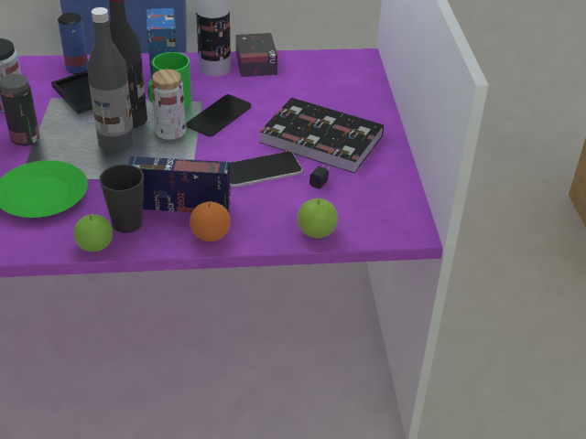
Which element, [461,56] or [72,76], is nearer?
[461,56]

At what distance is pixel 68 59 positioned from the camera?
2008 mm

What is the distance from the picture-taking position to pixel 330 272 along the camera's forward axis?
2421 millimetres

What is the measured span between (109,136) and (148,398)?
0.666m

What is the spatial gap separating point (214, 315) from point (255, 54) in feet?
2.293

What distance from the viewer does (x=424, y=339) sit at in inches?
70.33

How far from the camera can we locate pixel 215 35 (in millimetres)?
1974

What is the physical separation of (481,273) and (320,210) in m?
0.991

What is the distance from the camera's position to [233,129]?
1.881 metres

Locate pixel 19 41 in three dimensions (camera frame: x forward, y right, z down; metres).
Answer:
(3.336, -1.047, -0.682)

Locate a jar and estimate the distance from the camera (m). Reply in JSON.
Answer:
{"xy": [19, 109], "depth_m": 1.749}

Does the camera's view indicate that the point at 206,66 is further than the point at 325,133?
Yes

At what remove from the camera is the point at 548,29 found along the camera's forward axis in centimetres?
352.6

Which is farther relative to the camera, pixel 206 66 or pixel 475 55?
pixel 475 55

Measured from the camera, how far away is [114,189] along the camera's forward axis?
1.615 m

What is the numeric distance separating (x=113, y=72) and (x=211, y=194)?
31.1 cm

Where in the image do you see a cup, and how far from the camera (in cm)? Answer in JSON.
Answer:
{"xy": [125, 200], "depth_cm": 155.6}

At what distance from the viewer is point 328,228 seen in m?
1.584

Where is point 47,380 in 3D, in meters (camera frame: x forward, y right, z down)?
(2.107, -0.595, 0.391)
